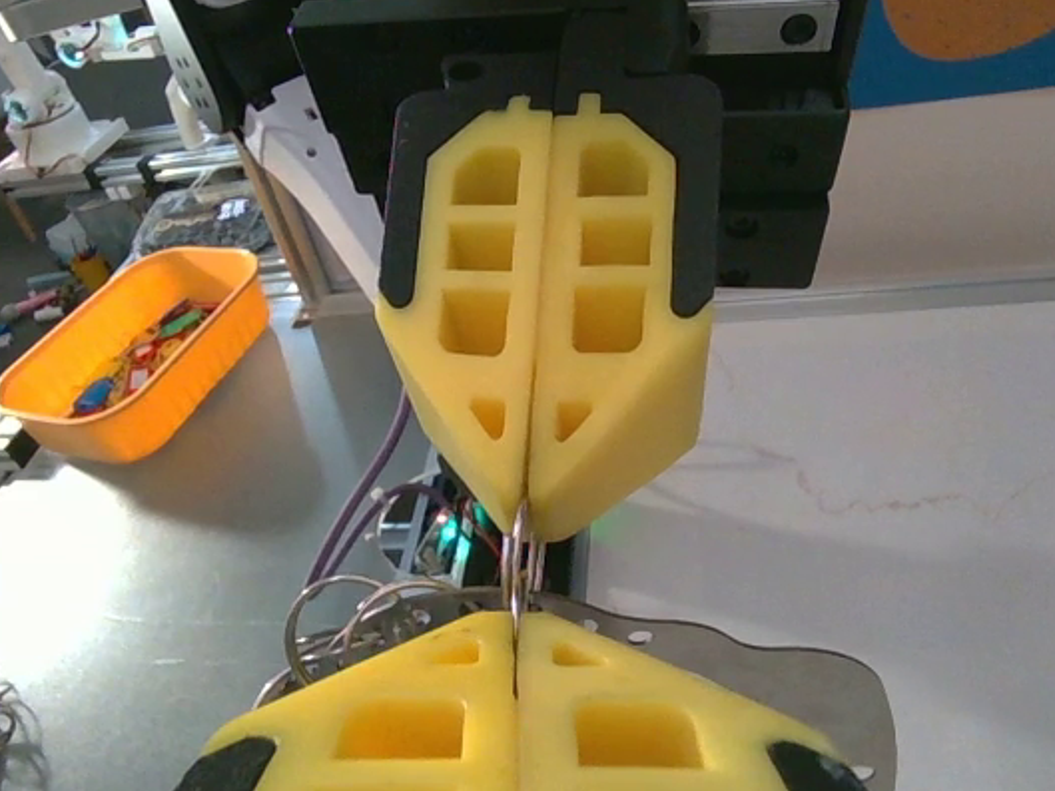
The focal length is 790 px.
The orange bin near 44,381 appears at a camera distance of 70 cm.
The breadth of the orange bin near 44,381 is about 24 cm.
